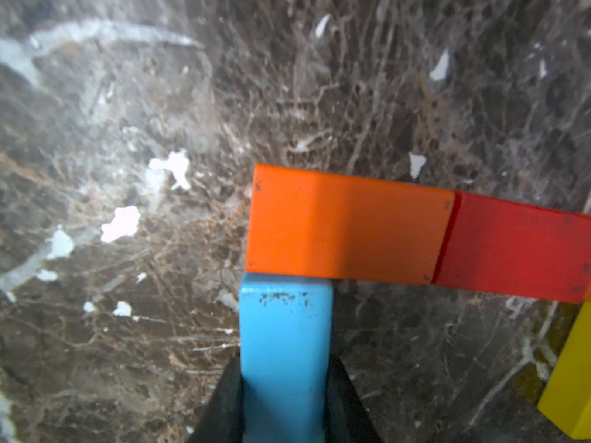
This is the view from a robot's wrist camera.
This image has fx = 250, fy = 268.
[INFO] distance from the point at <71, 198> to the light blue block located at <283, 329> (millimetres): 75
[INFO] true distance the point at <416, 113> to the point at <538, 390> (millimetres): 141
[INFO] nearer the camera, the light blue block located at <283, 329> or the point at <538, 390>: light blue block located at <283, 329>
